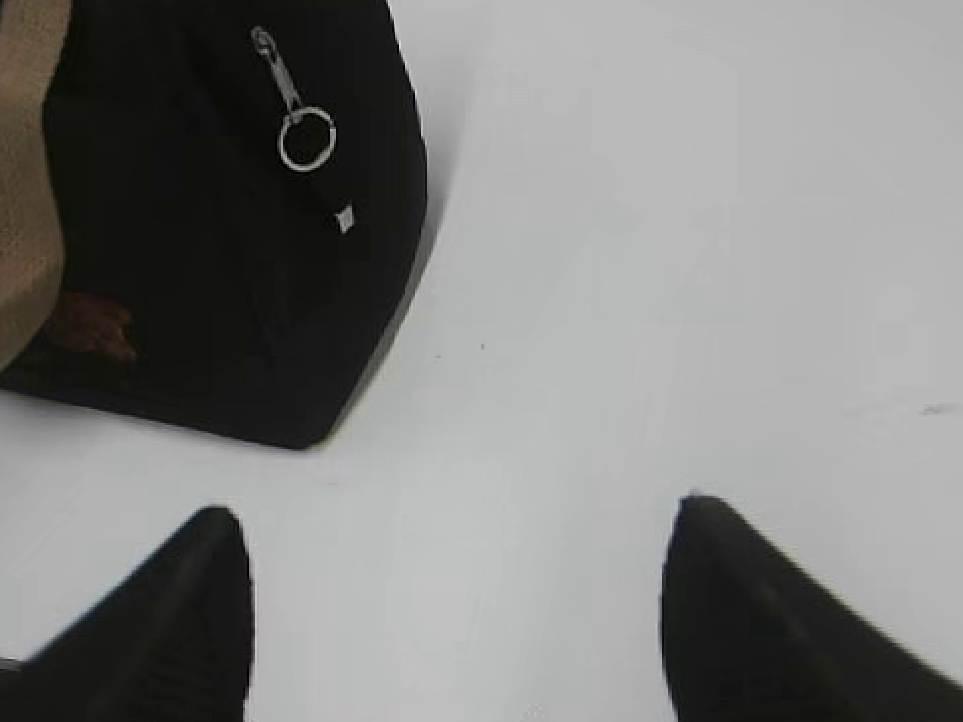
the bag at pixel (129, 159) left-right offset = 0.10 meters to the left
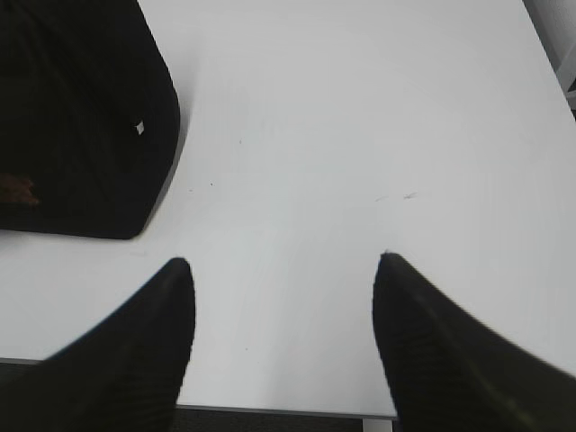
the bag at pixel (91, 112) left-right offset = 0.13 meters to the left
